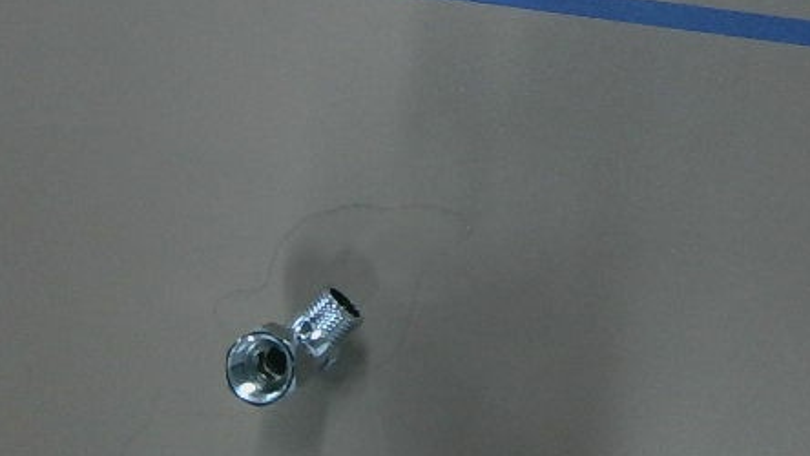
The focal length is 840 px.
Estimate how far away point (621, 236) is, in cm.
32.8
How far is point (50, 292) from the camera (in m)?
0.348
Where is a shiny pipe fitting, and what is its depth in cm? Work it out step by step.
Pixel: (265, 358)
Edge pixels: (228, 385), (358, 314)
Apparent size = √((358 - 228)² + (385 - 314)²) = 148 px
Actual size ≈ 4.9 cm
Distance = focal length · actual size / apparent size = 840 · 4.9 / 148 = 27.8 cm
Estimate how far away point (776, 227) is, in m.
0.322
